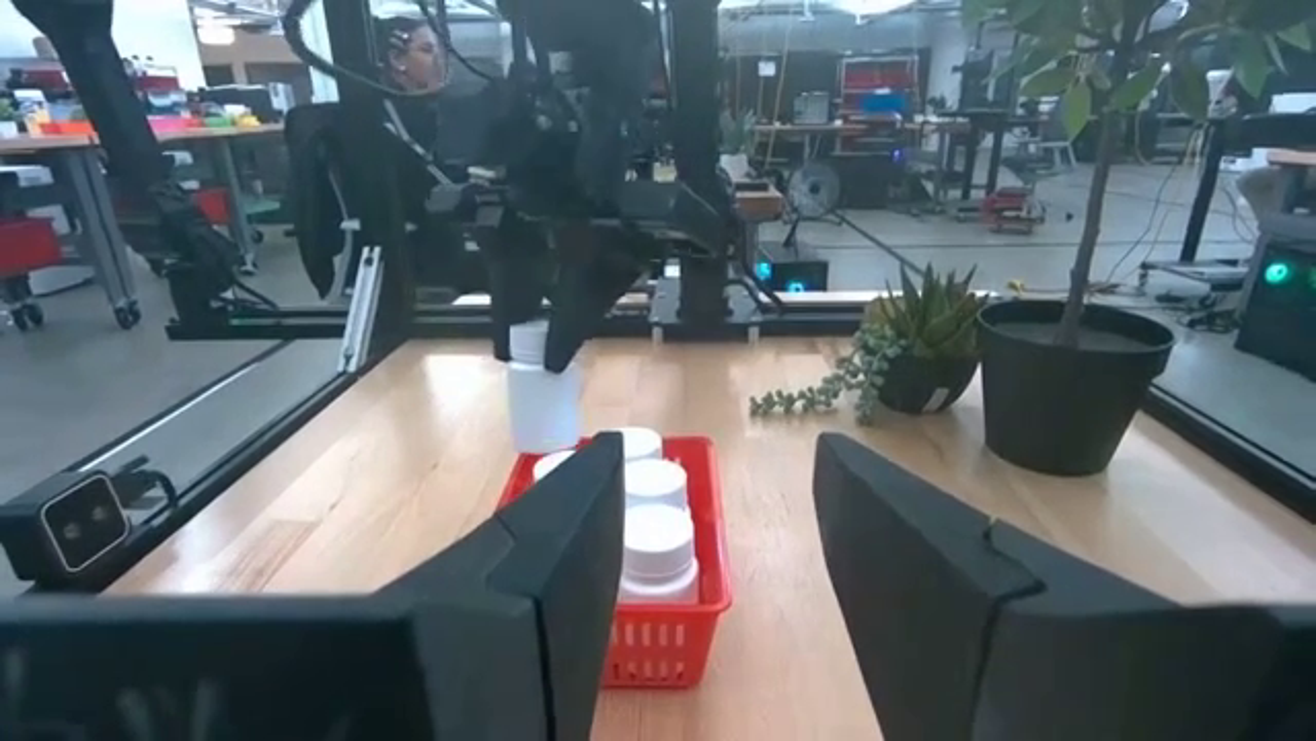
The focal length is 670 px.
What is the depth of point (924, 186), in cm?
428.1
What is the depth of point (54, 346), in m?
3.120
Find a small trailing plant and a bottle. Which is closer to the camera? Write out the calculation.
Small trailing plant: at (920, 320), depth ~ 53.6 cm
Bottle: at (541, 392), depth ~ 37.2 cm
Depths: 37.2 < 53.6
Closer: bottle
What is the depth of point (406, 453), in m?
0.506
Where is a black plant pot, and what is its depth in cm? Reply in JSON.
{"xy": [1062, 392], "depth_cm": 43.9}
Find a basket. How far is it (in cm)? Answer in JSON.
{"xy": [661, 647], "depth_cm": 28.4}
